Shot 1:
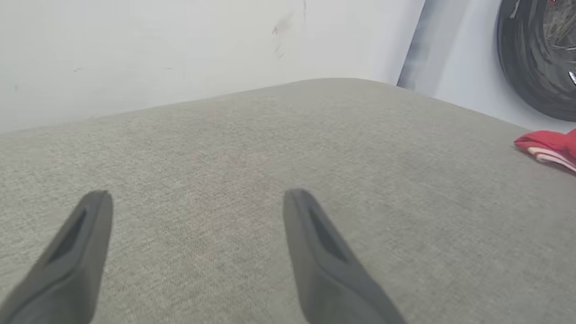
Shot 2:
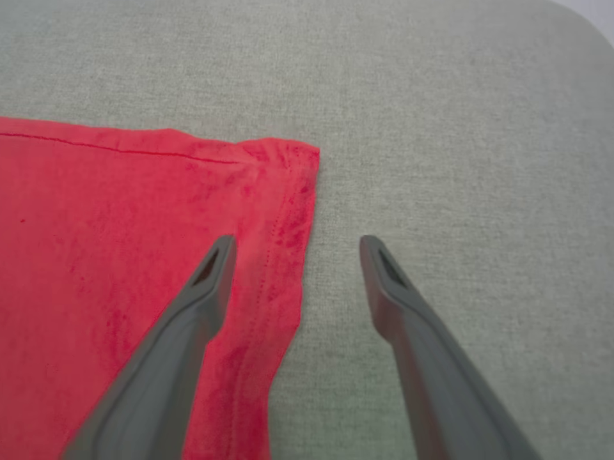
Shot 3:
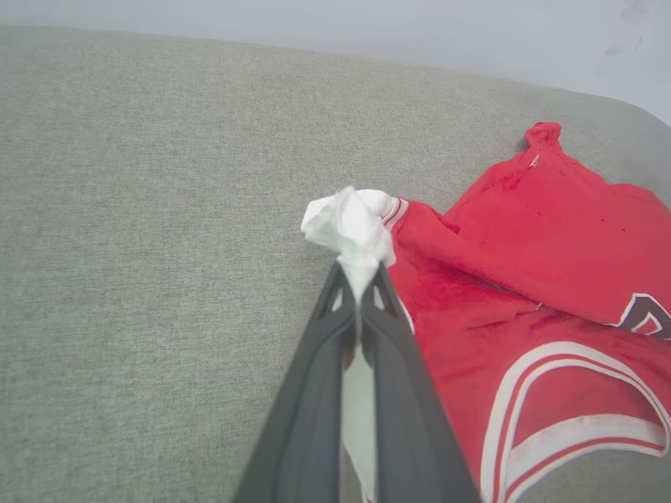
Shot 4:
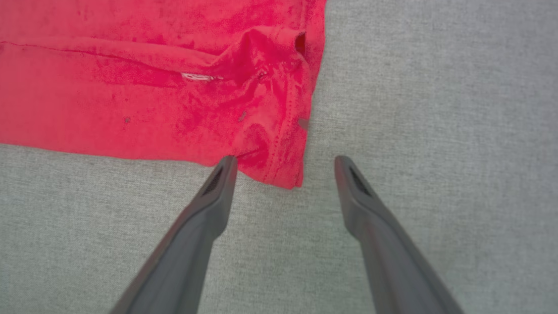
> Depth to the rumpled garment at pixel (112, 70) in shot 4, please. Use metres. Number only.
0.160
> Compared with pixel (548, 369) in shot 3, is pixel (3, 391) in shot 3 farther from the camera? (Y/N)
N.
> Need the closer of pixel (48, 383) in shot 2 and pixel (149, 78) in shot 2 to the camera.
pixel (48, 383) in shot 2
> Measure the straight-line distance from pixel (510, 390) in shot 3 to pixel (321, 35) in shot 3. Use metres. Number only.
0.595
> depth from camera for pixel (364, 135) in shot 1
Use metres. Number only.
0.359
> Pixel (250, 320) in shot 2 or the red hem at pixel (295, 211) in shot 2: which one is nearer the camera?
pixel (250, 320) in shot 2
